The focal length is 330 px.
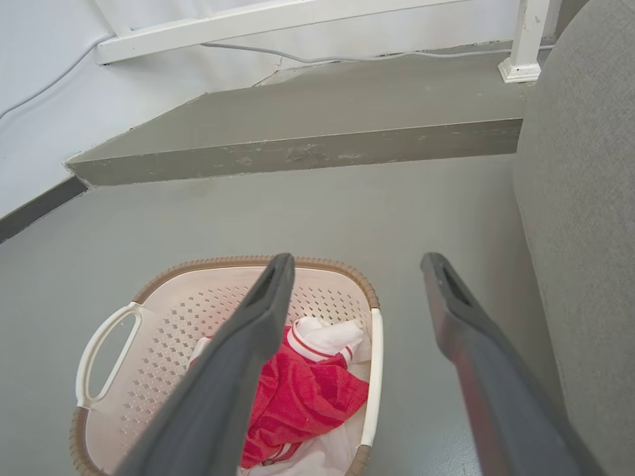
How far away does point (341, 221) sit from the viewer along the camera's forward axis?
1.867 ft

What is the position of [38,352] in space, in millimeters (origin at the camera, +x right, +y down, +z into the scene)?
(-465, 192, 563)

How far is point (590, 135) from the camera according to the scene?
0.22 m

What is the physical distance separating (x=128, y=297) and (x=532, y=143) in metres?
0.65

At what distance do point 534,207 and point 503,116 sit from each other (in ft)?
1.00

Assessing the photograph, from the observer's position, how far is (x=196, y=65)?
0.82 meters

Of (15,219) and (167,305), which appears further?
(15,219)

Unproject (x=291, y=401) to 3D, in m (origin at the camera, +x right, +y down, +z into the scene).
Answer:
(-0.026, 0.167, 0.334)

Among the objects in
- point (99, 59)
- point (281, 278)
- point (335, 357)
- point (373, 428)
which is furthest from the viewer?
point (99, 59)

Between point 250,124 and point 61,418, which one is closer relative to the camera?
point 61,418

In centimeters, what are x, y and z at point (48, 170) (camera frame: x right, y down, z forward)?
(-61.7, -15.6, 77.8)

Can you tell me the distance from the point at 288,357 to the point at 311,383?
0.04 metres

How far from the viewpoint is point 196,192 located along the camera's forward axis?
0.73 meters

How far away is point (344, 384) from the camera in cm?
33.3

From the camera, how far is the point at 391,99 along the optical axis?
2.111 ft

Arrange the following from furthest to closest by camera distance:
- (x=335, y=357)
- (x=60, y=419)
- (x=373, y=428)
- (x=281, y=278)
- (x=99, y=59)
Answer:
(x=99, y=59)
(x=60, y=419)
(x=335, y=357)
(x=373, y=428)
(x=281, y=278)

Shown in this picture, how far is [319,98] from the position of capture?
0.71 meters

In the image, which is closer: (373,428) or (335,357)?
(373,428)

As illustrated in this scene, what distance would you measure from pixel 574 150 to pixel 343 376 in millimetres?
297

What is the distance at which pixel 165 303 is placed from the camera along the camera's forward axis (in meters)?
0.40

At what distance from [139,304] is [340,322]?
23.0 cm

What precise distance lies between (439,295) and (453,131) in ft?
1.84

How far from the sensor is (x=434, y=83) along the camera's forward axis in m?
0.65
